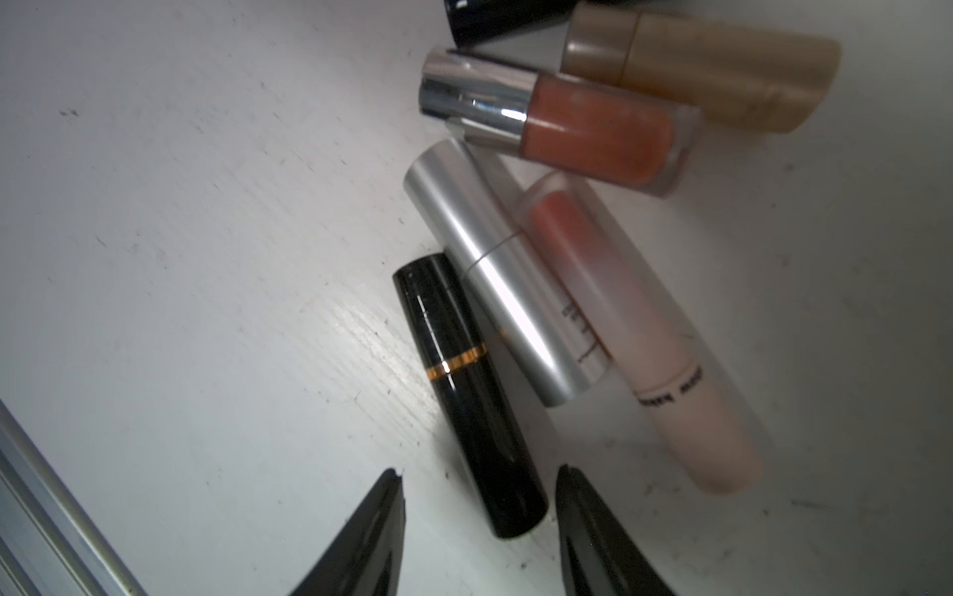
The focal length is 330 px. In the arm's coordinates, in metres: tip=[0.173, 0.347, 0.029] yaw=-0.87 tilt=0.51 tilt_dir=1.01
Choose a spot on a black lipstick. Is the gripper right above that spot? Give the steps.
Black lipstick: pixel (464, 393)
Going straight down, the gripper lands at: (479, 483)
Offset right in the image: about -0.005 m
Offset up in the image: about 0.024 m
Image right, in the arm's axes = (cos(yaw), sin(yaw)) = (cos(-0.87), sin(-0.87)) = (0.645, -0.764)
Image up, in the arm's axes = (-sin(yaw), cos(yaw)) = (0.764, 0.645)
Move = offset right * image right + offset up * image up = -0.005 * (0.645, -0.764) + 0.024 * (0.764, 0.645) = (0.015, 0.019) m
Target = tip + move = (0.173, 0.347) + (0.015, 0.019) = (0.188, 0.366) m
Length of the move = sqrt(0.015^2 + 0.019^2) = 0.024 m
Lined up (within 0.02 m)? 0.024 >= 0.02, so no
